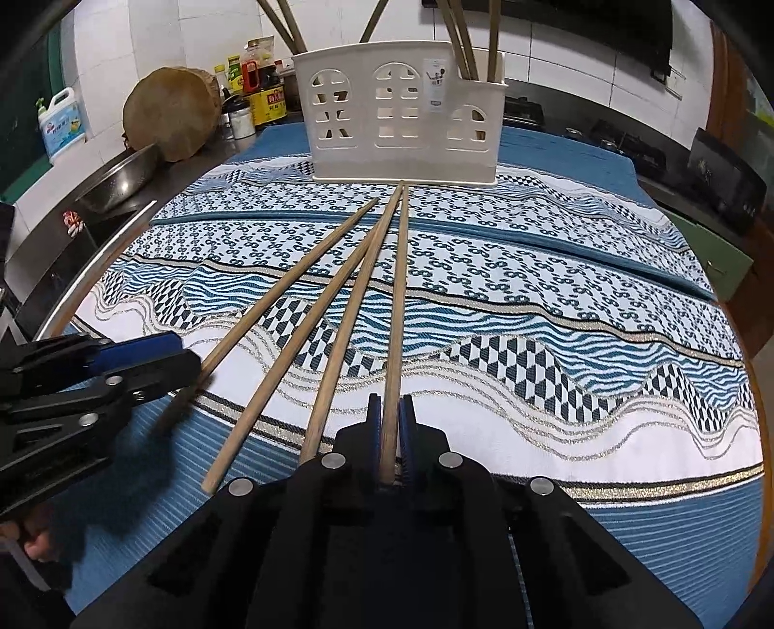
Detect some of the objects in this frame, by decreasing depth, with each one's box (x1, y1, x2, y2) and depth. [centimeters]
1. yellow tin can: [249, 85, 287, 126]; 58.9 cm
2. white jar: [229, 103, 255, 139]; 56.7 cm
3. white plastic basket: [294, 41, 506, 185]; 21.1 cm

